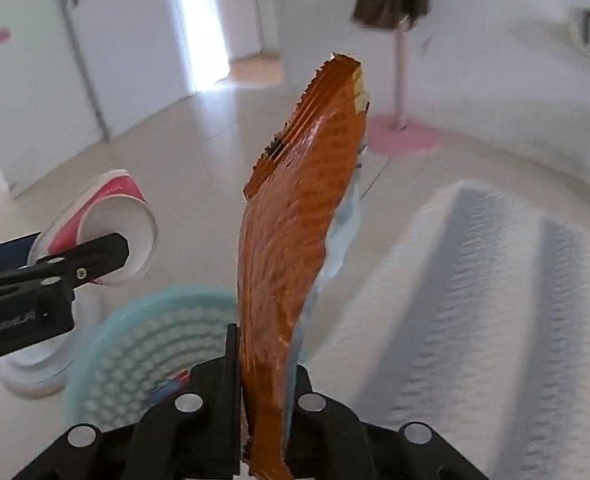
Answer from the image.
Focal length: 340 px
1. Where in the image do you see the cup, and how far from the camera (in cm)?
(117, 221), 16.0 cm
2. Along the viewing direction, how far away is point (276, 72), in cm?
~235.6 cm
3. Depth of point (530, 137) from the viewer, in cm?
~121.3 cm
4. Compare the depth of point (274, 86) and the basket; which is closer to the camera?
the basket
